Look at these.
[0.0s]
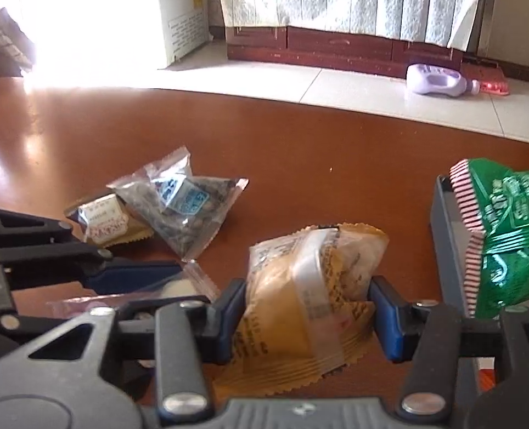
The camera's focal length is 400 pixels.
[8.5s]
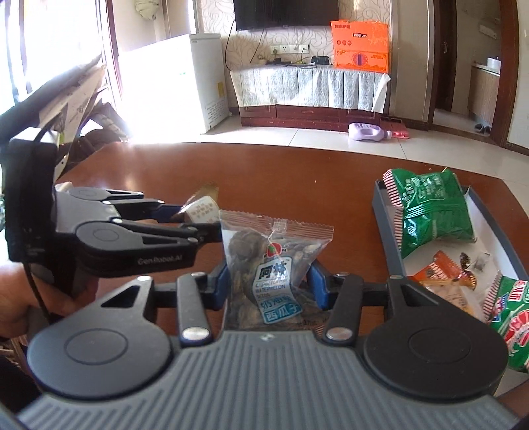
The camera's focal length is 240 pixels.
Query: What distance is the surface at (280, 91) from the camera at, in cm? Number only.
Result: 181
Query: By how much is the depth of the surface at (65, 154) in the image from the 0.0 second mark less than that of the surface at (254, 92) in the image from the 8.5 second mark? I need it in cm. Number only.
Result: 145
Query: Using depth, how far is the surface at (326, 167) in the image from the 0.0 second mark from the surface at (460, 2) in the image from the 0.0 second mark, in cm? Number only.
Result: 154
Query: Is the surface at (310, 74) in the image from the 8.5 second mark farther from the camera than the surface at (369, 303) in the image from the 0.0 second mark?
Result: yes
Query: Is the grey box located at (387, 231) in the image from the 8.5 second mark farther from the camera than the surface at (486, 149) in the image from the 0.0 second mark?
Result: no
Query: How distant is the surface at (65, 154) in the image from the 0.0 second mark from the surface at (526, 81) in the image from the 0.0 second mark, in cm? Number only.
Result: 229
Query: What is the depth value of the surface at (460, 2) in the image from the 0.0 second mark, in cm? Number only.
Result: 141
